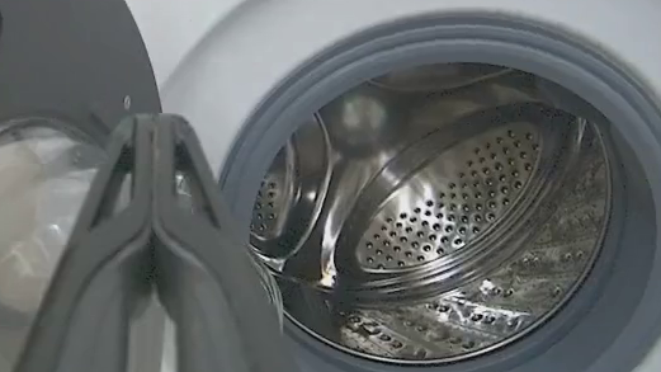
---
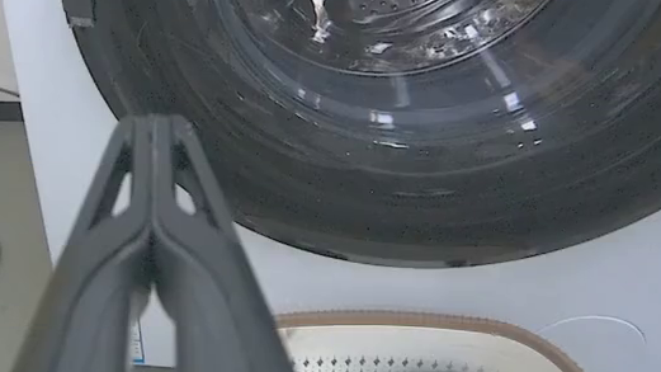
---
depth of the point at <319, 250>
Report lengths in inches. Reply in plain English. In camera coordinates, the point at <319, 250> has a depth of 20.6 inches.
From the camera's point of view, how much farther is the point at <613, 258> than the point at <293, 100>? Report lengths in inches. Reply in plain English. Along the optical axis, the point at <613, 258> is offset behind the point at <293, 100> by 3.8 inches.
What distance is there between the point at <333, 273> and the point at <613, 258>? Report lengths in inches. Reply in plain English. The direct distance between the point at <333, 273> and the point at <613, 258> works out to 9.0 inches.
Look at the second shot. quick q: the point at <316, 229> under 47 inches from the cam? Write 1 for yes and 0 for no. 1
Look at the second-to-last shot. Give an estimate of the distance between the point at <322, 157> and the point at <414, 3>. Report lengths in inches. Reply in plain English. From the point at <322, 157> to the point at <414, 3> it is 17.4 inches.
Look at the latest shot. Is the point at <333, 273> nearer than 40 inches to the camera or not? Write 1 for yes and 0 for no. 1
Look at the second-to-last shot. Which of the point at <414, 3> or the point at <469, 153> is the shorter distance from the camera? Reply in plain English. From the camera's viewpoint, the closer of the point at <414, 3> and the point at <469, 153> is the point at <414, 3>.
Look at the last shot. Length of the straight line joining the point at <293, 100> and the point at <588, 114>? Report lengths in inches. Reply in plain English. From the point at <293, 100> to the point at <588, 114> it is 8.1 inches.
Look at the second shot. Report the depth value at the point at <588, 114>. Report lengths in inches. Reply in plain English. From where the picture was taken, the point at <588, 114> is about 19.4 inches away.
